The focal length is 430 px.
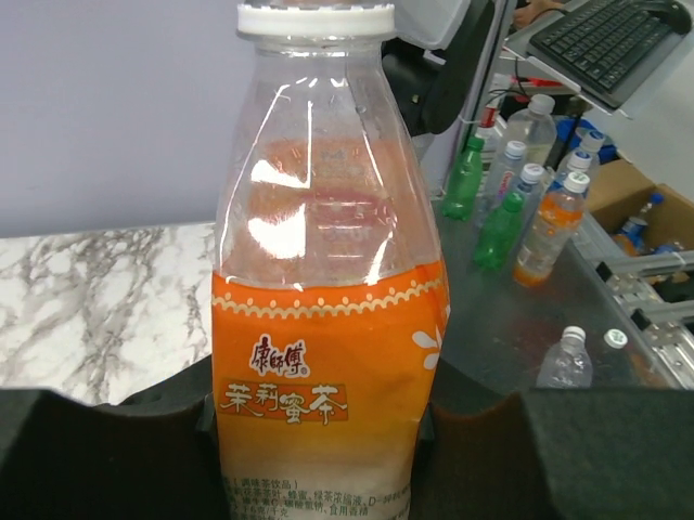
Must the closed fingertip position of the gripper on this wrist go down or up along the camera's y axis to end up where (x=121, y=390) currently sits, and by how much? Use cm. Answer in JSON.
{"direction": "down", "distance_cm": 15.5}

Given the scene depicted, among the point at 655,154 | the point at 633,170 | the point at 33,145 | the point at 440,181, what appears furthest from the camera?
the point at 655,154

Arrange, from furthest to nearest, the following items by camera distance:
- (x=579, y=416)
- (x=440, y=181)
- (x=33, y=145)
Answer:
(x=440, y=181) → (x=33, y=145) → (x=579, y=416)

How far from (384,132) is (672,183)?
2.657 meters

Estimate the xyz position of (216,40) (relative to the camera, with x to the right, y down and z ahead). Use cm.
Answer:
(-20.1, -33.6, 62.9)

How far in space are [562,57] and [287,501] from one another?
2.073ft

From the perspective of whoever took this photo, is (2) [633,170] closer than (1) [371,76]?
No

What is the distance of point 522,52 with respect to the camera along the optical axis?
1.867ft

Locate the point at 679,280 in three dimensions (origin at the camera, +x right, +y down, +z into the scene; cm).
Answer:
(63.4, 2.9, 81.0)

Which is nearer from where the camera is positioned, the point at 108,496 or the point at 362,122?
the point at 108,496

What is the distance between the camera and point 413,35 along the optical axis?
0.373m

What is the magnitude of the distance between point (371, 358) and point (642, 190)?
1.490m

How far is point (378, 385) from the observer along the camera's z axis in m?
0.074

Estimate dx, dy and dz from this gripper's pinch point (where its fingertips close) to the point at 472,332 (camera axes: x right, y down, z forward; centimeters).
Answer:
(20.4, 9.0, 54.1)

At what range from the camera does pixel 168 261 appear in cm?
74.8

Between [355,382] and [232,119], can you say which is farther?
[232,119]

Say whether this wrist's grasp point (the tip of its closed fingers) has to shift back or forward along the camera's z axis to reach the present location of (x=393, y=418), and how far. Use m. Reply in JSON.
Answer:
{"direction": "back", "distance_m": 0.072}

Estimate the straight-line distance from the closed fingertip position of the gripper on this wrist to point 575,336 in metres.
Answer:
0.610

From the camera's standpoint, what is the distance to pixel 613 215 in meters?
1.268

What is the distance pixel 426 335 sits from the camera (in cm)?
7.6

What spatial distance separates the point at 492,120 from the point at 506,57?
31.7 cm

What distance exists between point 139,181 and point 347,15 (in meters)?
0.811

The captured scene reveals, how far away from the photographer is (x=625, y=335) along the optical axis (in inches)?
28.06

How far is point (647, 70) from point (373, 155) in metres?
0.700

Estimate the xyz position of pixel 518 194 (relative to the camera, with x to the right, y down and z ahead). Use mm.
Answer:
(275, -116, 693)

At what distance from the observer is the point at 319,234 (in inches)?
2.89

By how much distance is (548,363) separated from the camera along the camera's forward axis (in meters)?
0.643
